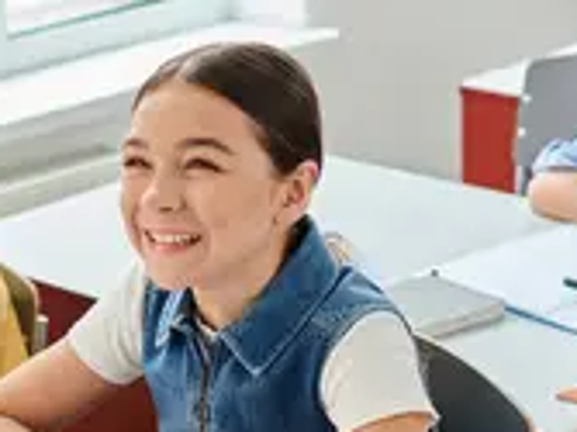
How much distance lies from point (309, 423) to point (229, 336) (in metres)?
0.11

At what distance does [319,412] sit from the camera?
6.27 ft

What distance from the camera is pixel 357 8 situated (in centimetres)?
429

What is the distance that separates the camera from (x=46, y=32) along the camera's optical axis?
3.97m

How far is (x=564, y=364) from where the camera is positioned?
2.31 metres

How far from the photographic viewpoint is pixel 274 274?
1945 mm

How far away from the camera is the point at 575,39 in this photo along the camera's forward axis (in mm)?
4882

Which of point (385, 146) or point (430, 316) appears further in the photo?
point (385, 146)

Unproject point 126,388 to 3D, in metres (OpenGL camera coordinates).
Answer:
(-0.17, -0.19, -2.26)

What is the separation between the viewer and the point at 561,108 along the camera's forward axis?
3.39m

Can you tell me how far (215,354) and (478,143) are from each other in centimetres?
183

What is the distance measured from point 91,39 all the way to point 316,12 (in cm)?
46

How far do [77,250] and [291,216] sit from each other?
0.87 metres

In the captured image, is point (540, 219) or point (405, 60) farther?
point (405, 60)

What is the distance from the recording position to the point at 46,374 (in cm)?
210

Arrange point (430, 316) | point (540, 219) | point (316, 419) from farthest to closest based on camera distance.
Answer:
point (540, 219) → point (430, 316) → point (316, 419)

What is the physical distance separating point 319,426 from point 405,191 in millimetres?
1129

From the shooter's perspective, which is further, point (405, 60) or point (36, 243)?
point (405, 60)

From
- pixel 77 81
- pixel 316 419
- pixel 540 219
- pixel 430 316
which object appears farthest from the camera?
pixel 77 81

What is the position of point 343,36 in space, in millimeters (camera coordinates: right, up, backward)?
(110, 360, -4259)

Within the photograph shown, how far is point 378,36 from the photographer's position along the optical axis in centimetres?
436

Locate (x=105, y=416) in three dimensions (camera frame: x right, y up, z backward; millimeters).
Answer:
(-207, -227, -2386)

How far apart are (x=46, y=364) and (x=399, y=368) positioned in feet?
1.42
